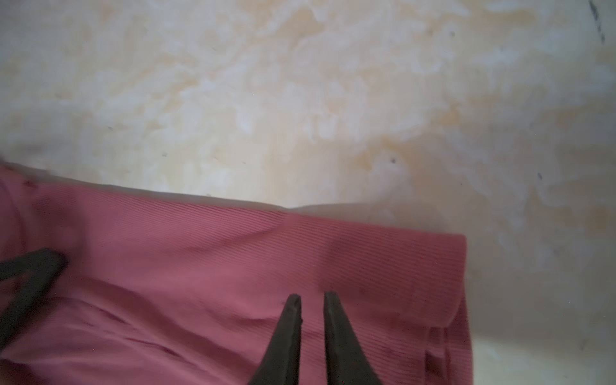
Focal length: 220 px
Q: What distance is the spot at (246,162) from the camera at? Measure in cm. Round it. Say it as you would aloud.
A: sixteen centimetres
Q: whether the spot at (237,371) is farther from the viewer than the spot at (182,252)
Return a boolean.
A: false
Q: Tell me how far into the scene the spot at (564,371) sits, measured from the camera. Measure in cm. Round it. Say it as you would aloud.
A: ten centimetres
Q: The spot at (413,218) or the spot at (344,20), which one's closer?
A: the spot at (413,218)
